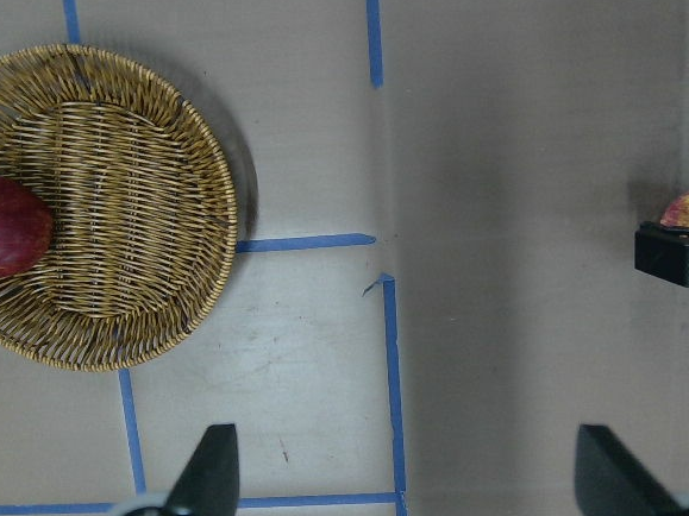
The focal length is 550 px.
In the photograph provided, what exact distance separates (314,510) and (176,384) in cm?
16.9

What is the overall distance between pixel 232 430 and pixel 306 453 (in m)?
0.372

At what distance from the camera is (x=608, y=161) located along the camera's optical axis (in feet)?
1.433

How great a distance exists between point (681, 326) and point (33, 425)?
1.870 ft

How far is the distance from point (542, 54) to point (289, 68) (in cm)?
19.6

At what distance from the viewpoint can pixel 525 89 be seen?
43.1 centimetres

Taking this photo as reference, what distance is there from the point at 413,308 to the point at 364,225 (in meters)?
0.082

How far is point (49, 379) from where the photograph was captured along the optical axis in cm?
49.0

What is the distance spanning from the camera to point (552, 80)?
42.8 cm

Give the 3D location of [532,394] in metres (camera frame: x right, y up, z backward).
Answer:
(0.161, -0.117, -0.471)

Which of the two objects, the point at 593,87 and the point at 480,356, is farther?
the point at 480,356

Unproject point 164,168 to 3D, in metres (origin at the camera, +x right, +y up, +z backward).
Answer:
(-0.145, 0.073, -0.447)

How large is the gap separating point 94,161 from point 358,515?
1.255 ft

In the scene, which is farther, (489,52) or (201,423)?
(201,423)

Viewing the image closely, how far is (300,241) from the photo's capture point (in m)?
0.459

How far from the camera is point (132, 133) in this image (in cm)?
44.4

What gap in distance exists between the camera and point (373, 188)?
449mm

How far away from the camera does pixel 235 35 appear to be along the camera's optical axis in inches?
17.09

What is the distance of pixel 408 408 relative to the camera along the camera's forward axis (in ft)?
1.572

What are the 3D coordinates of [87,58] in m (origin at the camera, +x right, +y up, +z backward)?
(-0.189, 0.146, -0.407)
